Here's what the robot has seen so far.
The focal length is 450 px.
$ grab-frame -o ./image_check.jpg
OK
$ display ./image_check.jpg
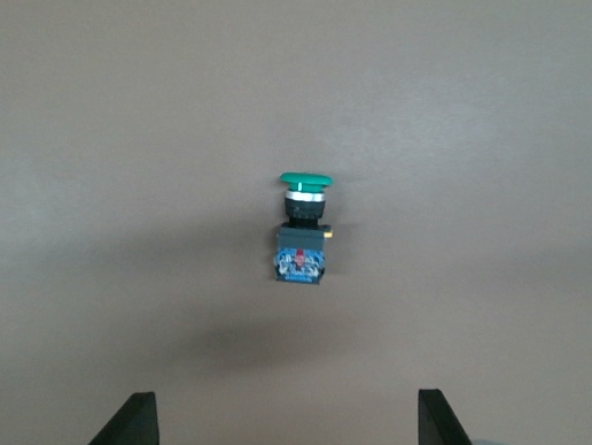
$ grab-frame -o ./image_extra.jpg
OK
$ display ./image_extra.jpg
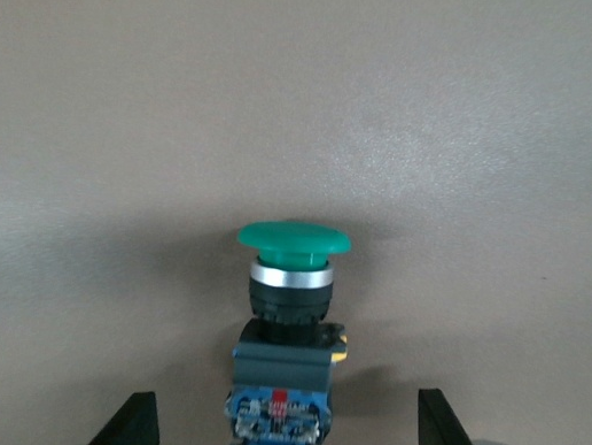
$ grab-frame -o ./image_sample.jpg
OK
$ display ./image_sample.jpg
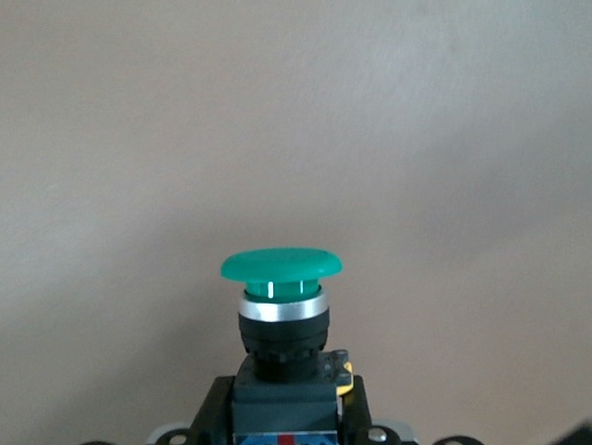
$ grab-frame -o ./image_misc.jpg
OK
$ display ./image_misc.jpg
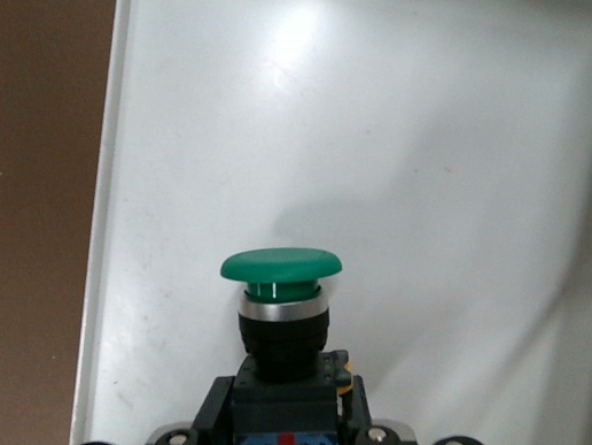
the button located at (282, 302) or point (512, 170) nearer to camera the button located at (282, 302)
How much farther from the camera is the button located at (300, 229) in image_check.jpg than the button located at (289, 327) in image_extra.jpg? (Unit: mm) 162 millimeters
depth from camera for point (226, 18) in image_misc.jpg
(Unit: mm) 175 millimeters
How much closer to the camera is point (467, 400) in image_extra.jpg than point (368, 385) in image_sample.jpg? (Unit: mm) 144 millimeters
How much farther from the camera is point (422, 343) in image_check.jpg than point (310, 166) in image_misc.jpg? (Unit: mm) 163 millimeters
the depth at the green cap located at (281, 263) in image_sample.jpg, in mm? 138 millimeters
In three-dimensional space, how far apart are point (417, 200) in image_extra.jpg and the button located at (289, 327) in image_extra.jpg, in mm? 67 millimeters
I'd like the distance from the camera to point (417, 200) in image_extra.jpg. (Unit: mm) 168 millimeters
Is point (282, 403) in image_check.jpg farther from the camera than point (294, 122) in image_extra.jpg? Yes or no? yes
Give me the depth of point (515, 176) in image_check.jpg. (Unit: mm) 324 millimeters
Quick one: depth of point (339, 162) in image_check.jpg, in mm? 334 millimeters
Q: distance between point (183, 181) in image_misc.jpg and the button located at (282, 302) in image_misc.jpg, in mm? 72 millimeters
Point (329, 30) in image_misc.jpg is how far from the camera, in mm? 174 millimeters
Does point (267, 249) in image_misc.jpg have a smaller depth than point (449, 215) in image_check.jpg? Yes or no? yes
